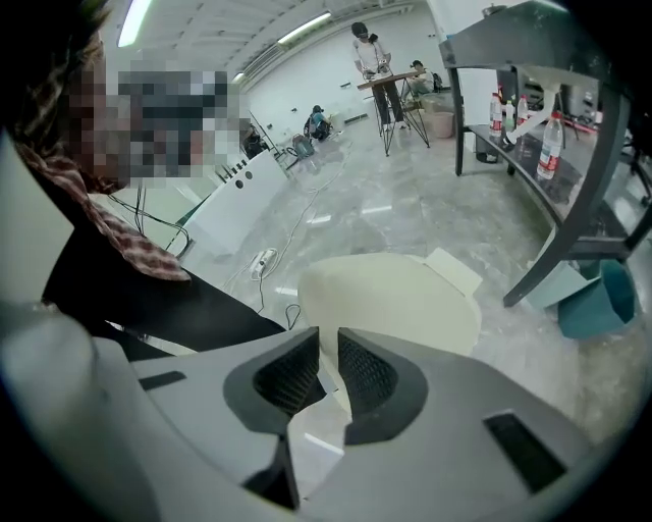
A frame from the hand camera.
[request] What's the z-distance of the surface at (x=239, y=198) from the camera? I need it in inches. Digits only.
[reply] 63.8
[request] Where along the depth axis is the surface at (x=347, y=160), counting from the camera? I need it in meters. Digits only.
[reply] 1.769
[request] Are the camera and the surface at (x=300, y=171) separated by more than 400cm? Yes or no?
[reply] no
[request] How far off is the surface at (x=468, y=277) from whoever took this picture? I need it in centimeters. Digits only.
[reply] 21.1
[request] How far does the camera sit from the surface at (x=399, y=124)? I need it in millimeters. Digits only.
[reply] 1916
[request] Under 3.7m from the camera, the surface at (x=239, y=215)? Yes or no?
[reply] yes
